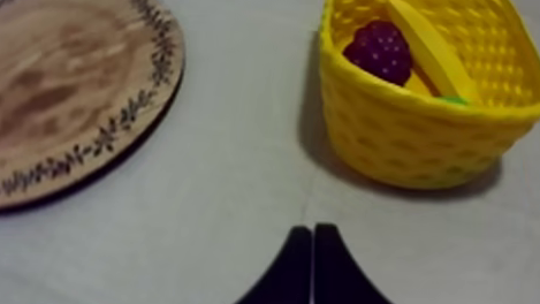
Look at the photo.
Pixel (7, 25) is 0 mm above the tabletop.
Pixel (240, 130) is 0 mm above the tabletop.
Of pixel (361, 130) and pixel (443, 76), pixel (361, 130) is higher.
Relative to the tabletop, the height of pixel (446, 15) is 47 mm.
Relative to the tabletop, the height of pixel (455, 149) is 63 mm.
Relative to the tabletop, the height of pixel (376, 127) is 63 mm.
